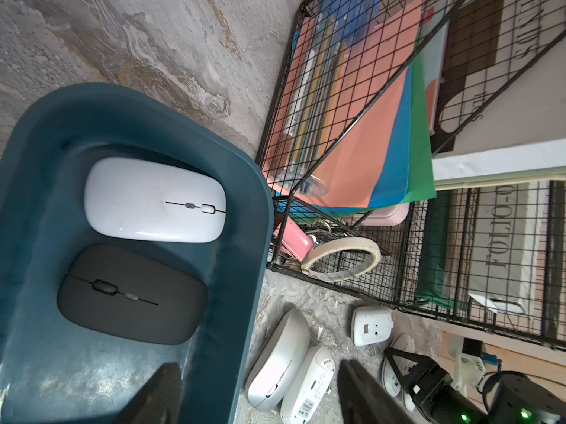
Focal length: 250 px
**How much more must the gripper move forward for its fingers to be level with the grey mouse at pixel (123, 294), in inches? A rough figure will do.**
Roughly 3 inches.

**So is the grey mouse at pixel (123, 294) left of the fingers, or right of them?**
Left.

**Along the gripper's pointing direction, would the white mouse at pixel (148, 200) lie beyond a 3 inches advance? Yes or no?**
Yes.

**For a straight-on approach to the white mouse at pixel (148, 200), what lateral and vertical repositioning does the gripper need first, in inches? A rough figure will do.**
3 inches to the left / 1 inch up.

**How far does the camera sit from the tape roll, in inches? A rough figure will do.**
Roughly 10 inches.

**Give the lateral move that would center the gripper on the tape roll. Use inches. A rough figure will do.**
4 inches to the right.

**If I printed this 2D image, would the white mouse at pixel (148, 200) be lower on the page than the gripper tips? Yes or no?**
No.

